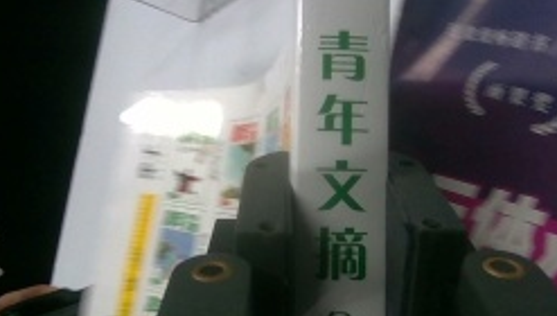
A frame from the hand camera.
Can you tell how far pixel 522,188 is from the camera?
4.7in
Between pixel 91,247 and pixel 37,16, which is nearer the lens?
pixel 91,247
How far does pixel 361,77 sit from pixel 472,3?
3.1in
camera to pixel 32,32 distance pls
50.5in
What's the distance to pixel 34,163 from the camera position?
50.2in
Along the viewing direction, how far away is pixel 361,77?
3.4in
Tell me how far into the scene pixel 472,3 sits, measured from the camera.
5.6in
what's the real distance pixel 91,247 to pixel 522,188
17.0in
